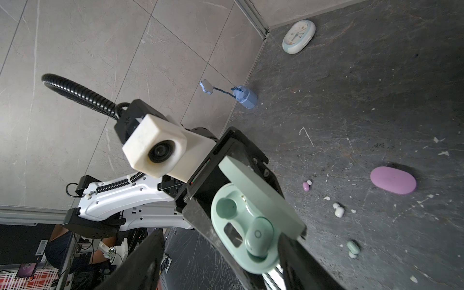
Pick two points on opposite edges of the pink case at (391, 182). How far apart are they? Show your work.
Actual size ≈ 4.1 cm
Edge pixels: (389, 191), (397, 169)
Size in the image = √((397 − 389)² + (191 − 169)²) = 23 px
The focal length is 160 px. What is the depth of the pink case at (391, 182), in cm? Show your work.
Depth = focal length × actual size / size in the image = 160 × 4.1 / 23 = 28.5 cm
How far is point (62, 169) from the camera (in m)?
0.557
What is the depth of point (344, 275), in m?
0.322
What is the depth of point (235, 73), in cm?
80.1
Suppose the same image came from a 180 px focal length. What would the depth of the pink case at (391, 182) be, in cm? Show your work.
Depth = focal length × actual size / size in the image = 180 × 4.1 / 23 = 32.1 cm
